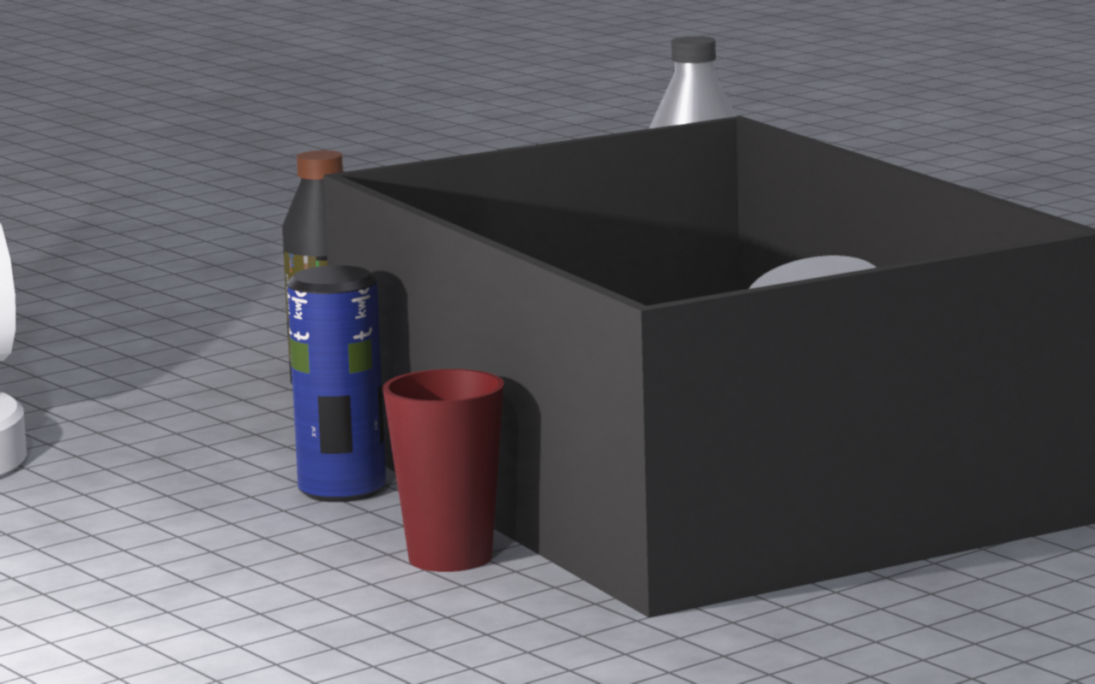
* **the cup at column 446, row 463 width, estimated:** 6 cm
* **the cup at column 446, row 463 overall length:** 12 cm
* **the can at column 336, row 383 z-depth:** 211 cm
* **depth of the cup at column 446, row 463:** 198 cm
